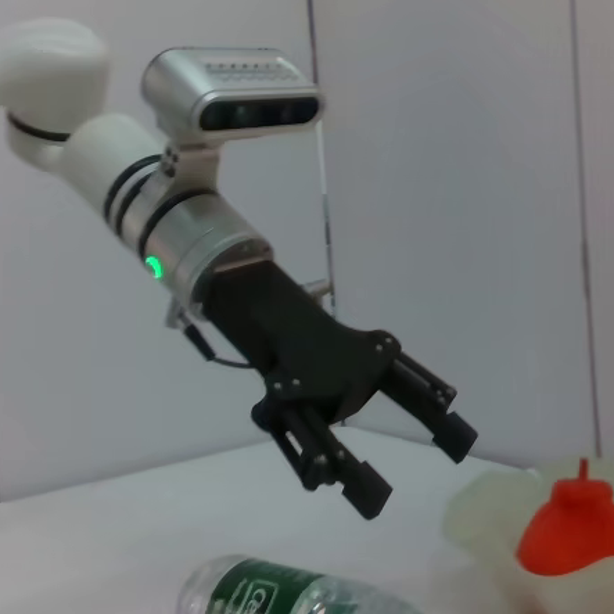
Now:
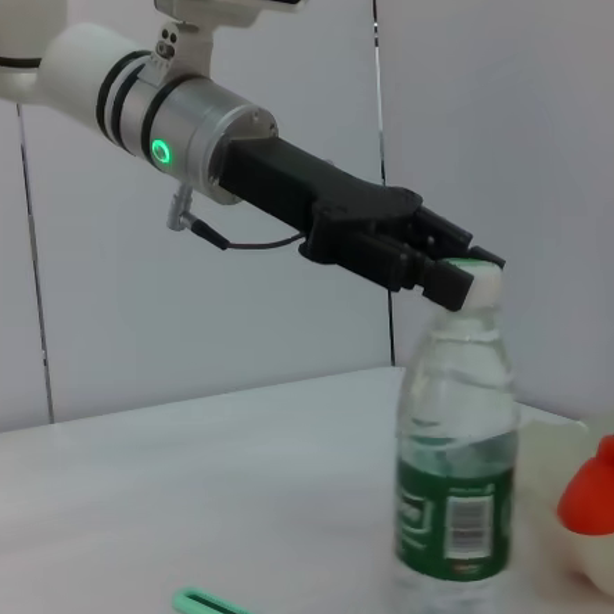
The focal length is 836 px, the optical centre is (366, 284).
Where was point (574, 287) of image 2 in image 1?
[517, 339]
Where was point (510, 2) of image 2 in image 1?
[443, 73]
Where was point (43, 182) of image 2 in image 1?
out of view
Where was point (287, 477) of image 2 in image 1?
[247, 541]
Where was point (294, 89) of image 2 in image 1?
[238, 158]
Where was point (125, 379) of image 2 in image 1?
[74, 451]
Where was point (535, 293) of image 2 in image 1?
[480, 346]
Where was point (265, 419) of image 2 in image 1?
[220, 484]
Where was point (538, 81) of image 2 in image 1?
[473, 146]
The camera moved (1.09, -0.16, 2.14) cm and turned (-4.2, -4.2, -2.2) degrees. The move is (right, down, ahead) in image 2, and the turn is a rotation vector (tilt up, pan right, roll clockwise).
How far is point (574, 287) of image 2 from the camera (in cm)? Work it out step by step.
Same point in image 1: (517, 339)
Lens distortion: small
Without the rotation = (517, 339) rotated by (4.2, 4.2, 2.2) degrees = (580, 285)
Shift in x = 580 - 574 = 6 px, too small to triangulate
Estimated depth ≈ 76.7 cm
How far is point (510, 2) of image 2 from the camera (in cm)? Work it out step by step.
Same point in image 1: (443, 73)
Lens distortion: small
Without the rotation = (443, 73) rotated by (4.2, 4.2, 2.2) degrees = (517, 8)
Shift in x = 517 - 510 = 7 px, too small to triangulate
Estimated depth ≈ 78.7 cm
